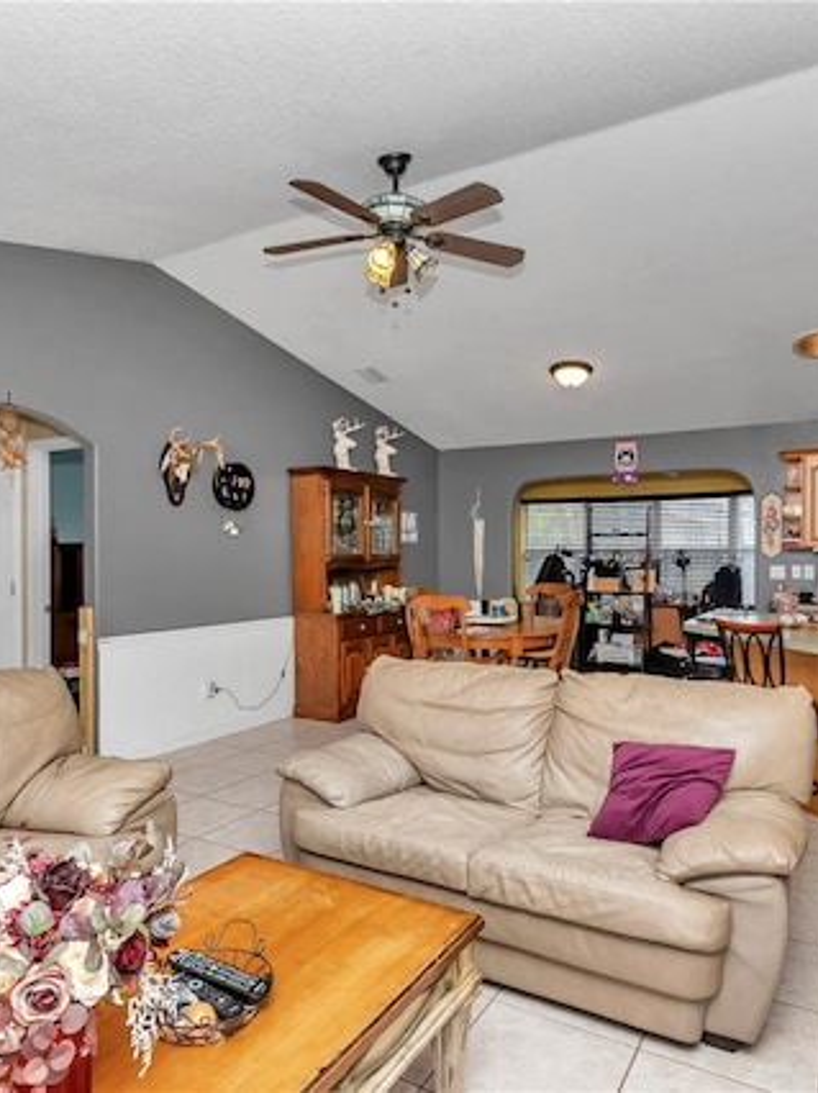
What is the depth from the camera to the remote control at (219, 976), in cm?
153.1
